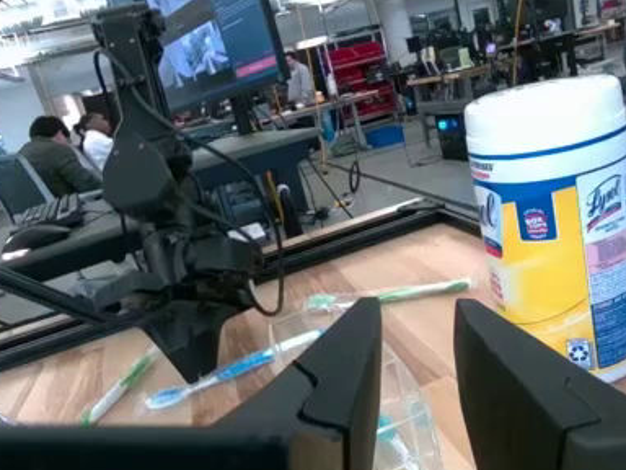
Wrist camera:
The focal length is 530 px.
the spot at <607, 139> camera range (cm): 31.7
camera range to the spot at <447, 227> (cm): 78.7
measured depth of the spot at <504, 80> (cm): 526.5
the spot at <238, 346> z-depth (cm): 59.5
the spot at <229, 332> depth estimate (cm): 64.0
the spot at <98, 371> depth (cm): 63.5
